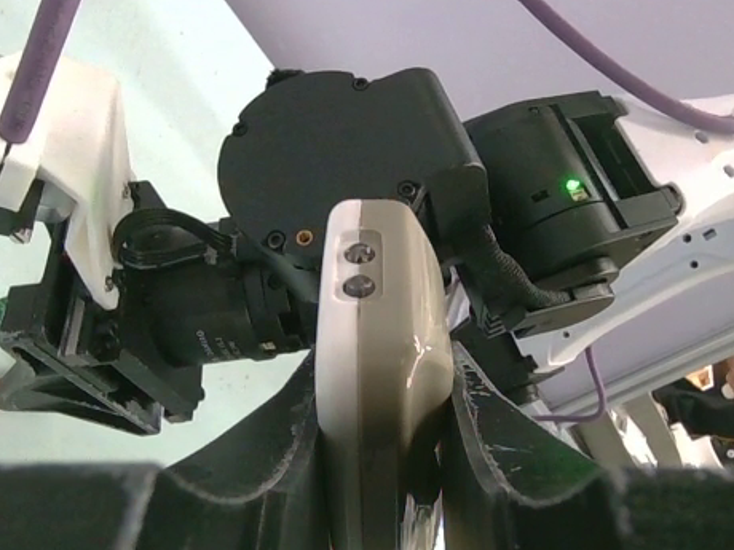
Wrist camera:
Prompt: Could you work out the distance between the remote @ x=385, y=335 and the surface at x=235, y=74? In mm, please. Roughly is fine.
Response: Just about 638 millimeters.

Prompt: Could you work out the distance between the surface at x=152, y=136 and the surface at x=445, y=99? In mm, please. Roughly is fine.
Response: Just about 399 millimeters.

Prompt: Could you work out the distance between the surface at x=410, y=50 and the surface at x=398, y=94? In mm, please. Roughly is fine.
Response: Just about 649 millimeters.

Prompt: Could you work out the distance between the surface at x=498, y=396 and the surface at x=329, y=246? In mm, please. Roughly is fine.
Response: Just about 39 millimeters.

